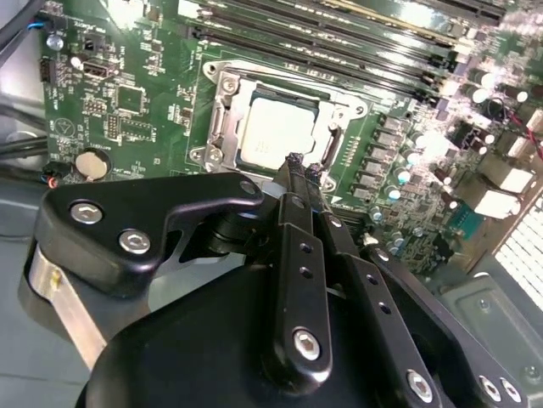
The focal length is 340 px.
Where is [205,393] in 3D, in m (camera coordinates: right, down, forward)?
(-0.010, 0.031, 0.054)

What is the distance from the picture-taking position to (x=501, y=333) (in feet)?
0.633

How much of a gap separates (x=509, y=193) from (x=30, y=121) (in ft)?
1.051

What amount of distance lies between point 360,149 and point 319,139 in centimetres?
3.1

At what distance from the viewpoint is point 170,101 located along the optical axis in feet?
0.677

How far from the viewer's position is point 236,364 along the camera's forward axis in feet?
0.199

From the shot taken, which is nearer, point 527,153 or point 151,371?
point 151,371

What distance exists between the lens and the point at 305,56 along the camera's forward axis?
0.192 metres

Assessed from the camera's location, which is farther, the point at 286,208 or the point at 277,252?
the point at 286,208

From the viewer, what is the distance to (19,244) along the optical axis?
0.206 metres

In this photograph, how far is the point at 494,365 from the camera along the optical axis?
3.38 inches

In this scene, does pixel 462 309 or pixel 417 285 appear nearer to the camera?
pixel 417 285

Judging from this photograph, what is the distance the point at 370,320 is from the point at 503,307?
177 mm

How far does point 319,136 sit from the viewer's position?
0.213 m

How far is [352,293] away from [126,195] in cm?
6.2

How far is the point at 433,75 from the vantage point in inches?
7.64

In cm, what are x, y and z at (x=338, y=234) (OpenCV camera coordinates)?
(2.3, 1.1, 11.6)

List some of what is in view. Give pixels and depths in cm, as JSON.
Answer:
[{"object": "cpu cover", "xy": [221, 100], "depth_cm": 20.2}]
